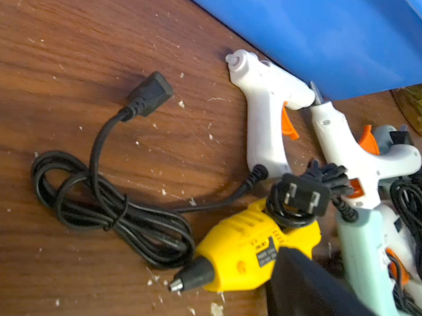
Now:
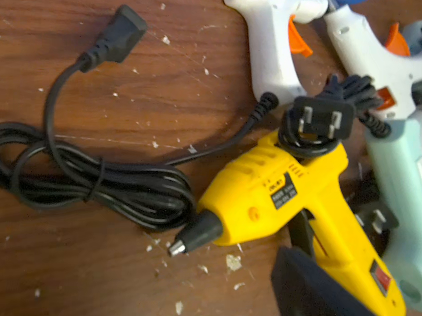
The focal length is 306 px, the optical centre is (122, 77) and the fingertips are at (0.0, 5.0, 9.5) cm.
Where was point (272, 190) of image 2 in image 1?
[257, 250]
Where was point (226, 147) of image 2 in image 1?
[220, 206]
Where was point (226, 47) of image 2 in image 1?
[228, 119]
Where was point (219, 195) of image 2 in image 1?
[214, 246]
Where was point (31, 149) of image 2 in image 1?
[75, 177]
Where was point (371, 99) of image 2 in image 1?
[344, 187]
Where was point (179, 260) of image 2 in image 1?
[173, 299]
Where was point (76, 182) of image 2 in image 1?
[105, 212]
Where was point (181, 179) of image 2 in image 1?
[185, 226]
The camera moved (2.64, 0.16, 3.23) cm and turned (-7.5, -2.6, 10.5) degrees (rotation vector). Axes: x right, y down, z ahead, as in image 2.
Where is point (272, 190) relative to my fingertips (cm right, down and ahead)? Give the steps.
Match in image 1: (257, 250)
Lens distortion: small
Without the rotation = (257, 250) rotated by (7.5, 2.6, -10.5) degrees = (291, 177)
Parallax in x = 291 - 272 = 19 px
Pixels from centre = 291 - 122 = 169 px
Depth = (focal length * move right - pixels from centre * move ahead) / parallax = (306 * 2.64 - 169 * 3.23) / 19 = (807.84 - 545.87) / 19 = 261.97 / 19 = 13.8 cm
Right of the camera ≈ 6.7 cm
Down from the camera ≈ 4.8 cm
From the fingertips = (right, down, depth) - fingertips = (6.7, 4.8, 13.8) - (0.0, 5.0, 9.5) = (6.7, -0.2, 4.3) cm
Between the fingers? no
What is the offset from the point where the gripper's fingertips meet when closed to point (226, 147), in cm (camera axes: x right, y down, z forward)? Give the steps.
Match in image 1: (220, 206)
Lens distortion: small
Without the rotation = (220, 206) rotated by (7.5, 2.6, -10.5) degrees = (249, 143)
Parallax in x = 249 - 226 = 23 px
Pixels from centre = 249 - 122 = 127 px
Depth = (focal length * move right - pixels from centre * move ahead) / parallax = (306 * 2.64 - 127 * 3.23) / 23 = (807.84 - 410.21) / 23 = 397.63 / 23 = 17.3 cm
Right of the camera ≈ 5.9 cm
Down from the camera ≈ 3.7 cm
From the fingertips = (right, down, depth) - fingertips = (5.9, 3.7, 17.3) - (0.0, 5.0, 9.5) = (5.9, -1.3, 7.8) cm
Between the fingers? no
